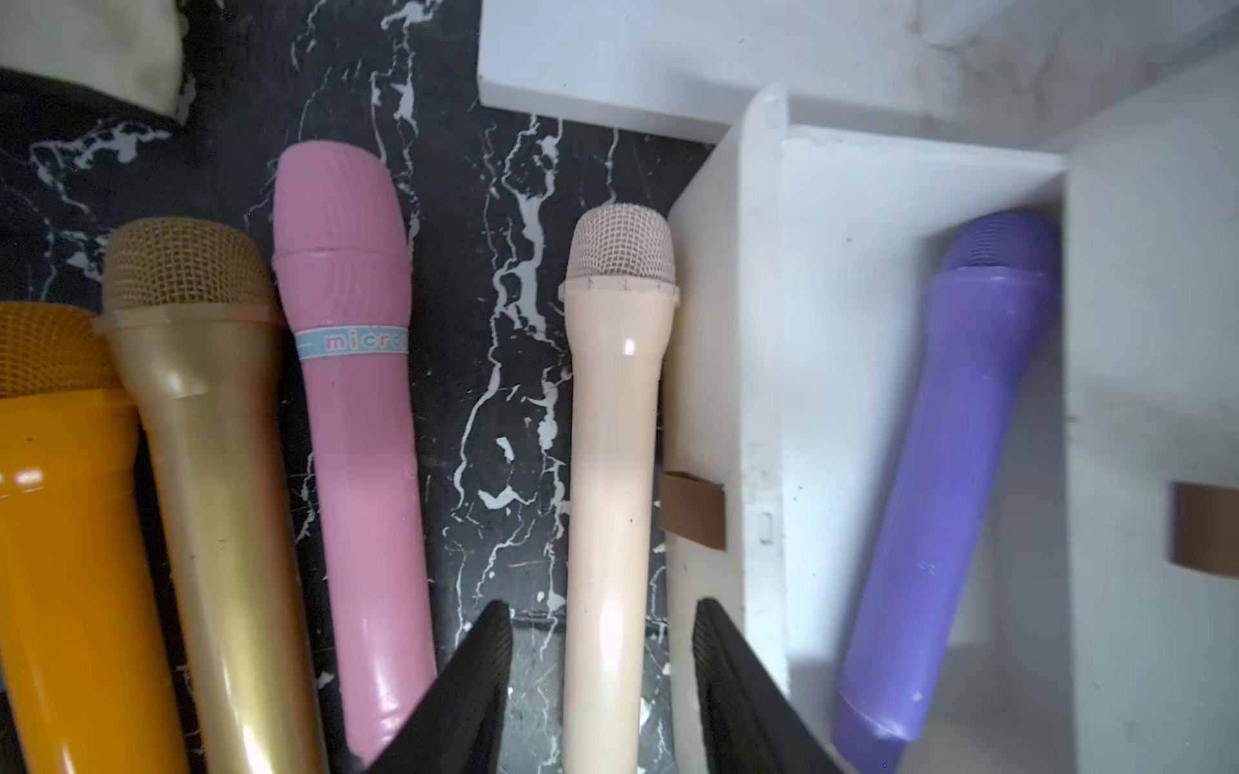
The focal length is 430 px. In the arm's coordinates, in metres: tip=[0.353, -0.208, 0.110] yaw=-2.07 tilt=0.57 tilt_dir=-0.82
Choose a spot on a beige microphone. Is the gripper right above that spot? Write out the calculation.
Beige microphone: at (621, 294)
Where the gripper would land: (566, 526)
Gap right in the image ≈ 0.017 m
Gap up in the image ≈ 0.084 m
Image right, in the arm's axes = (cos(yaw), sin(yaw)) = (cos(-2.07), sin(-2.07)) = (-0.479, -0.878)
Image up, in the arm's axes = (-sin(yaw), cos(yaw)) = (0.878, -0.479)
Move = gap right * image right + gap up * image up = 0.017 * (-0.479, -0.878) + 0.084 * (0.878, -0.479) = (0.066, -0.055) m
Target = tip + move = (0.353, -0.208) + (0.066, -0.055) = (0.419, -0.263) m
Length of the move = sqrt(0.066^2 + (-0.055)^2) = 0.086 m
Lined up (within 0.02 m)? 0.086 >= 0.02, so no
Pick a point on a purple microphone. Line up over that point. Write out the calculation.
Purple microphone: at (996, 291)
Where the gripper would land: (566, 526)
Gap right in the image ≈ 0.174 m
Gap up in the image ≈ 0.090 m
Image right, in the arm's axes = (cos(yaw), sin(yaw)) = (cos(-2.07), sin(-2.07)) = (-0.479, -0.878)
Image up, in the arm's axes = (-sin(yaw), cos(yaw)) = (0.878, -0.479)
Move = gap right * image right + gap up * image up = 0.174 * (-0.479, -0.878) + 0.090 * (0.878, -0.479) = (-0.004, -0.196) m
Target = tip + move = (0.353, -0.208) + (-0.004, -0.196) = (0.349, -0.404) m
Length of the move = sqrt((-0.004)^2 + (-0.196)^2) = 0.196 m
Lined up before the move (within 0.02 m)? 0.196 >= 0.02, so no
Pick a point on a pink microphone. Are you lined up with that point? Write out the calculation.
Pink microphone: at (342, 248)
Where the gripper would land: (566, 526)
Gap right in the image ≈ -0.079 m
Gap up in the image ≈ 0.096 m
Image right, in the arm's axes = (cos(yaw), sin(yaw)) = (cos(-2.07), sin(-2.07)) = (-0.479, -0.878)
Image up, in the arm's axes = (-sin(yaw), cos(yaw)) = (0.878, -0.479)
Move = gap right * image right + gap up * image up = -0.079 * (-0.479, -0.878) + 0.096 * (0.878, -0.479) = (0.122, 0.023) m
Target = tip + move = (0.353, -0.208) + (0.122, 0.023) = (0.475, -0.185) m
Length of the move = sqrt(0.122^2 + 0.023^2) = 0.124 m
Lined up (within 0.02 m)? 0.124 >= 0.02, so no
